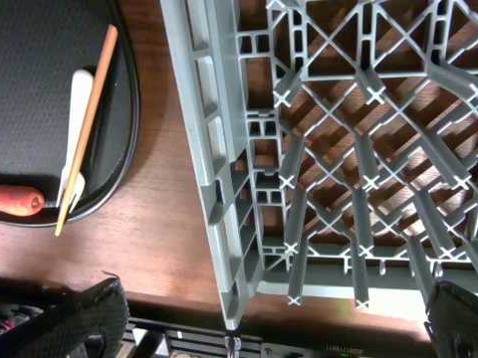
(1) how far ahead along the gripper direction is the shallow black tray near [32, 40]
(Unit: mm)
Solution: 241 millimeters
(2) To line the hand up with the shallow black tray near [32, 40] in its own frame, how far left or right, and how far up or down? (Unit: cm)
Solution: left 22.3 centimeters, then up 6.5 centimeters
